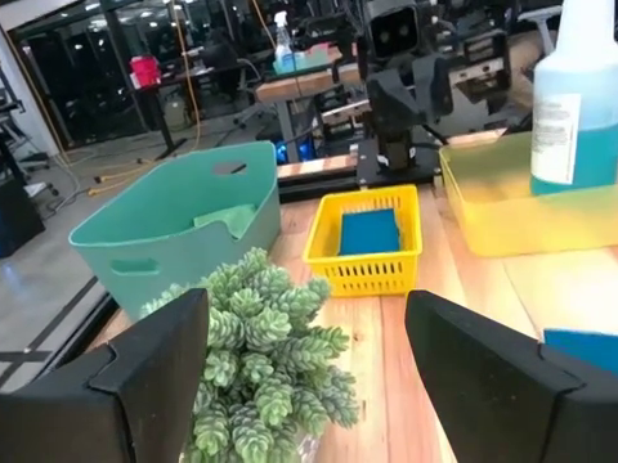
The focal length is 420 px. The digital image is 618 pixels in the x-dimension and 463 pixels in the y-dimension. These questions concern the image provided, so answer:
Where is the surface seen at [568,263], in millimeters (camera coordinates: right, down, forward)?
(249, 30, 420)

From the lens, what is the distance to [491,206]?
1.364 feet

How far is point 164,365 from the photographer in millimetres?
70

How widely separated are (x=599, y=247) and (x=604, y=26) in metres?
0.22

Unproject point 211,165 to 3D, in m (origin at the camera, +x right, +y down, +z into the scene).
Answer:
(-0.150, -0.102, 0.630)

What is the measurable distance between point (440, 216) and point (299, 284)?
20.9 cm

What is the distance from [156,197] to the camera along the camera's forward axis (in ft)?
1.95

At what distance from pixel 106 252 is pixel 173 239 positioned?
0.258 feet

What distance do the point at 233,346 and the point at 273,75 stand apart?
1.99 m

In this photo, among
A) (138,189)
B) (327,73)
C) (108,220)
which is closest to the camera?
(108,220)

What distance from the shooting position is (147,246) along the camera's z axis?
38.2 cm

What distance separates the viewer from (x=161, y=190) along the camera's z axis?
60.5cm

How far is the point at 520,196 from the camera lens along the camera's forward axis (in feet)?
1.81

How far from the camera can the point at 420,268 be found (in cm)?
46.1

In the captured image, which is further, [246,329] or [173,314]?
[246,329]

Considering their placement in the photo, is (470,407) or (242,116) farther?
(242,116)

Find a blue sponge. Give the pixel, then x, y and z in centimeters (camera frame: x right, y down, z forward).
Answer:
(370,232), at (6.9, 0.1, 48.6)

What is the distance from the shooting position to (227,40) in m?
4.38
